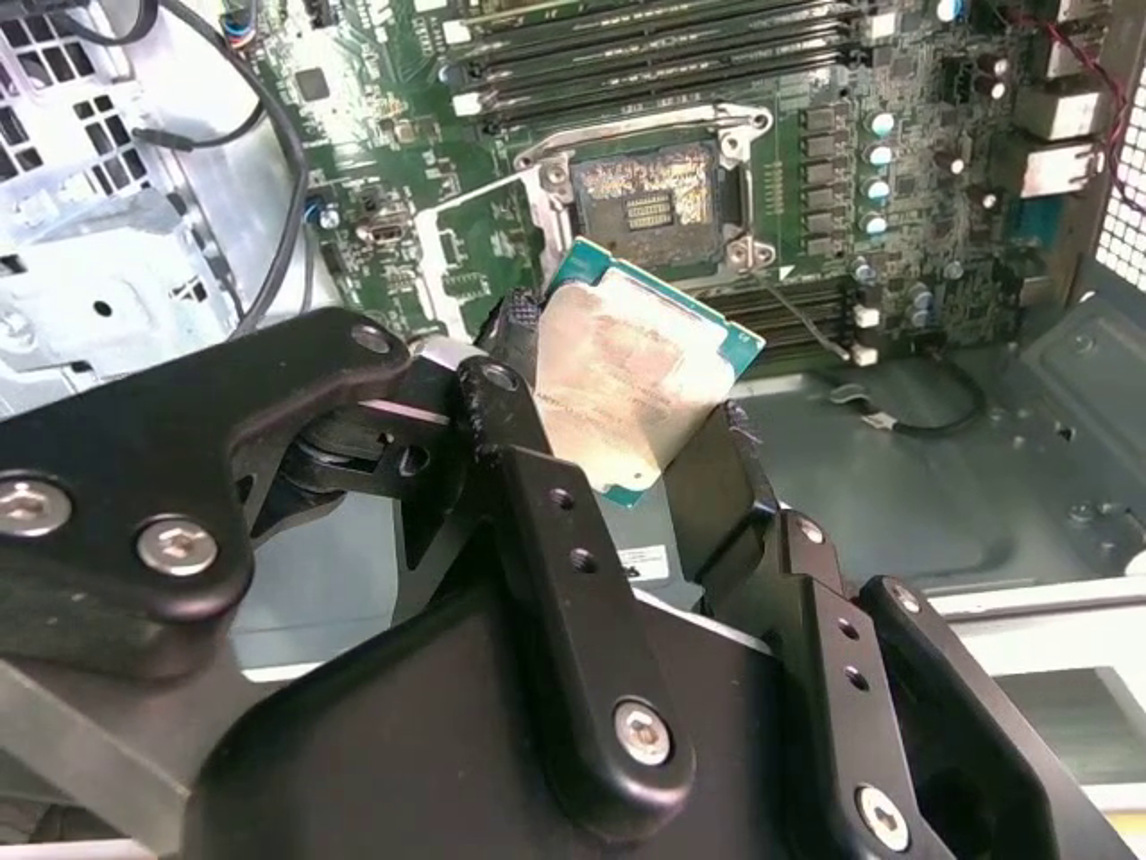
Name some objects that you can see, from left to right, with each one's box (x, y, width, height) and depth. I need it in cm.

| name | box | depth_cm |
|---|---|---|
| black cable | [133, 100, 134, 52] | 28.9 |
| green motherboard | [254, 0, 794, 362] | 28.3 |
| black cable | [820, 353, 168, 86] | 31.0 |

